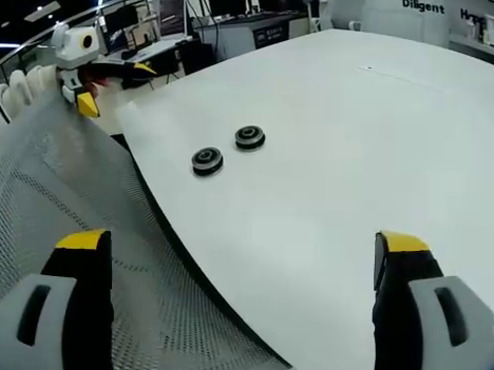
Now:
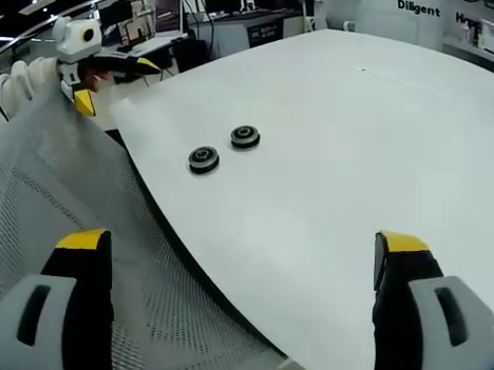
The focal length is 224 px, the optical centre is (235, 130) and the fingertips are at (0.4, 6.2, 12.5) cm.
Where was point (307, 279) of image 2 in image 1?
[313, 282]
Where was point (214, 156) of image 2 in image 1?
[218, 157]
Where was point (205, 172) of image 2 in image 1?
[209, 174]
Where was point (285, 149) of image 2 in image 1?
[289, 149]
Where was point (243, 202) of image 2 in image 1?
[247, 204]
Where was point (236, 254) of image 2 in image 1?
[239, 257]
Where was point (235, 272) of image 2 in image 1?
[238, 275]
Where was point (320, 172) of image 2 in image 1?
[326, 172]
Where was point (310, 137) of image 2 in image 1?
[316, 136]
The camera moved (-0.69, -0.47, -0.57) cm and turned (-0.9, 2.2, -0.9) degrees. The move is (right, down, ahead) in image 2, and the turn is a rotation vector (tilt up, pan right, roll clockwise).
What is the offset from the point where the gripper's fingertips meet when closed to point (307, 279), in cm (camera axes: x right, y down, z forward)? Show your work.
Same point in image 1: (313, 282)
Lens distortion: too large to triangulate
Depth ≈ 16.1 cm
Right of the camera ≈ 6.5 cm
Down from the camera ≈ 13.5 cm
From the fingertips = (right, down, depth) − fingertips = (6.5, 13.5, 16.1) − (0.4, 6.2, 12.5) = (6.1, 7.3, 3.6) cm
Would the fingertips close on that exact spot? no
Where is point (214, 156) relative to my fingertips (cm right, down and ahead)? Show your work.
Same point in image 1: (218, 157)
Lens distortion: small
Corrected for the turn = (218, 157) rotated by (0.9, -2.2, 0.9) degrees = (209, 153)
Disparity in x = 209 − 214 = -5 px, too small to triangulate
Depth ≈ 30.9 cm
Right of the camera = (x − centre x) × depth / focal length = (214 − 235) × 30.9 / 224 = -2.9 cm
Down from the camera = (y − centre y) × depth / focal length = (156 − 130) × 30.9 / 224 = 3.6 cm
From the fingertips = (right, down, depth) − fingertips = (-2.9, 3.6, 30.9) − (0.4, 6.2, 12.5) = (-3.3, -2.6, 18.4) cm
Would the fingertips close on that exact spot? no
